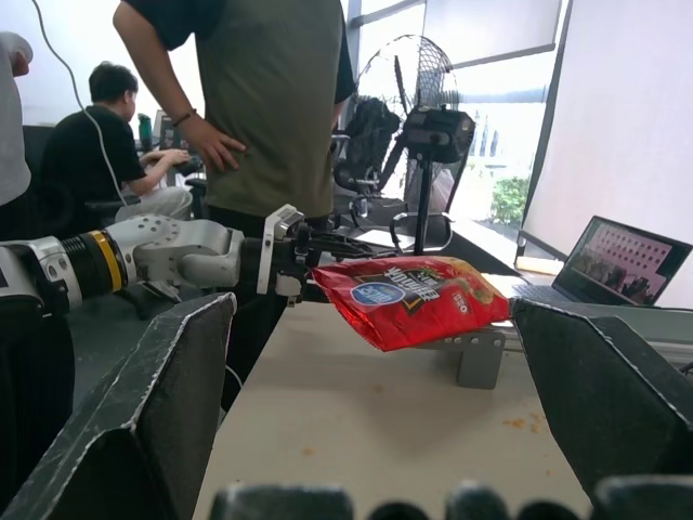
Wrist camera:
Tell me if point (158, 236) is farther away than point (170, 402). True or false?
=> true
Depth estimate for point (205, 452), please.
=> 3.2 in
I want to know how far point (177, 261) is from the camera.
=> 16.1 in
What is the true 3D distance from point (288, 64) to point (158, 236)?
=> 25.8 in
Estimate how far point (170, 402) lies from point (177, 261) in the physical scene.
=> 14.5 in
